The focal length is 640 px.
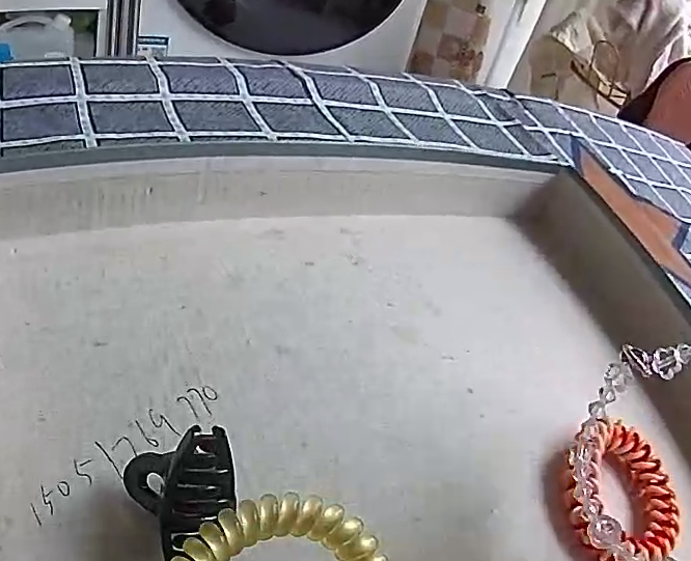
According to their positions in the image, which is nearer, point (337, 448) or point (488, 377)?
point (337, 448)

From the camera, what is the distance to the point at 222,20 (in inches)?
45.23

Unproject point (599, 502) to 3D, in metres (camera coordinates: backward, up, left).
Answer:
(-0.184, -0.064, -0.084)

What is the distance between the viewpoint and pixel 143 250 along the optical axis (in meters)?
0.217

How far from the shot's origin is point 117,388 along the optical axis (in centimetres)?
17.1

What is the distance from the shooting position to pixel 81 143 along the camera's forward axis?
267 millimetres

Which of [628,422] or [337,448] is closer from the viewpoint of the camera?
[337,448]

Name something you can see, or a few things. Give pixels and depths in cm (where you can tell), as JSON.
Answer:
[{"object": "yellow coil hair tie", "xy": [342, 550]}, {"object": "orange coil hair tie", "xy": [623, 513]}, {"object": "shallow white tray", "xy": [280, 301], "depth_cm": 21.8}]

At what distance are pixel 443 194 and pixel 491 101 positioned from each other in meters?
0.184

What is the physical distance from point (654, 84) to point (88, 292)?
3.176 feet

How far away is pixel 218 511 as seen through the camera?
0.131 meters

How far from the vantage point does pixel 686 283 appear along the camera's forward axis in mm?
349

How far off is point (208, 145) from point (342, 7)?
110.3 centimetres

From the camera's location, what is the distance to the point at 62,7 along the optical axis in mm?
1066

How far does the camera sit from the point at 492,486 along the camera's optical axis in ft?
0.617

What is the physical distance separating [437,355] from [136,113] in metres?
0.185

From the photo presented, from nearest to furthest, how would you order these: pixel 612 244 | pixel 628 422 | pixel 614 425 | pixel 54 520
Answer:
pixel 54 520, pixel 614 425, pixel 628 422, pixel 612 244

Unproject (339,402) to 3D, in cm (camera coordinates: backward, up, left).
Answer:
(-19.3, -3.7, 0.2)
